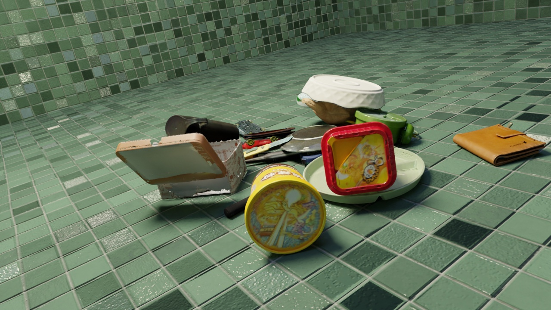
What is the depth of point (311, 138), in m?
0.928
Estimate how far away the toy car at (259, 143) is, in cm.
102.2
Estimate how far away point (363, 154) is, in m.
0.632
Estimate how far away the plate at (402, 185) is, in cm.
76.6
